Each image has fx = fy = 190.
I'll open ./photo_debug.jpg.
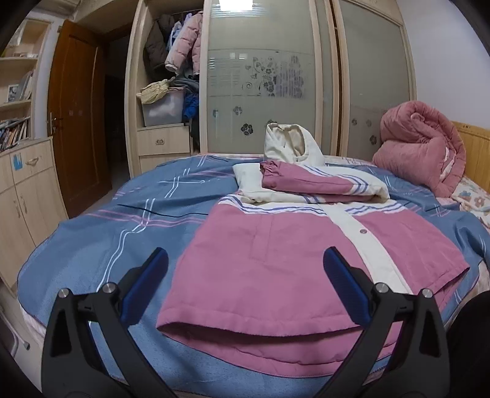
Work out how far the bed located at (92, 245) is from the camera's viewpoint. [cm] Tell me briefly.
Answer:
It's about 24.8 cm away.
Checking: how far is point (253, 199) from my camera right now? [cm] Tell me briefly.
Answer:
Approximately 44.5 cm.
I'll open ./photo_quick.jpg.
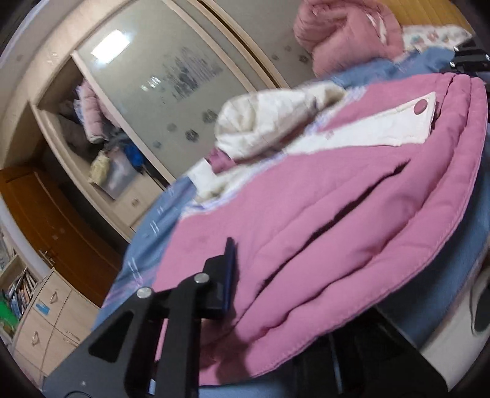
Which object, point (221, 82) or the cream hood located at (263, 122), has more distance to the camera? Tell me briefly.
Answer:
Point (221, 82) is the more distant one.
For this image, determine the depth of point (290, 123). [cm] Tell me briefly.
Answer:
Estimated at 36.4 cm.
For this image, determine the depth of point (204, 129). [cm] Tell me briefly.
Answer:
Looks like 113.2 cm.
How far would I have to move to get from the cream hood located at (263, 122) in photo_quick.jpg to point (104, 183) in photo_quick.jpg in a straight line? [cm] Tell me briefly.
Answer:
That's roughly 133.9 cm.
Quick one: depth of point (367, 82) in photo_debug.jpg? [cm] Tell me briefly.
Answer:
Approximately 101.9 cm.
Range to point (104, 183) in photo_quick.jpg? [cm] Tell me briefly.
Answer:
Roughly 112.8 cm.
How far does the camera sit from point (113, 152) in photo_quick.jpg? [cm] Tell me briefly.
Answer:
107.8 cm.
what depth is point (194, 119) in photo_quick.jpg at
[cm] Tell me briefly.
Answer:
Close to 109.9 cm.
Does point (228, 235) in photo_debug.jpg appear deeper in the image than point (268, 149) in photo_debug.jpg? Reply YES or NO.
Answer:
NO.
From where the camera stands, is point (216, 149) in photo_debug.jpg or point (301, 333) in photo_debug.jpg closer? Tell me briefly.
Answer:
That would be point (301, 333) in photo_debug.jpg.
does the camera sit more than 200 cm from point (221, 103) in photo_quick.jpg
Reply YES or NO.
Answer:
NO.
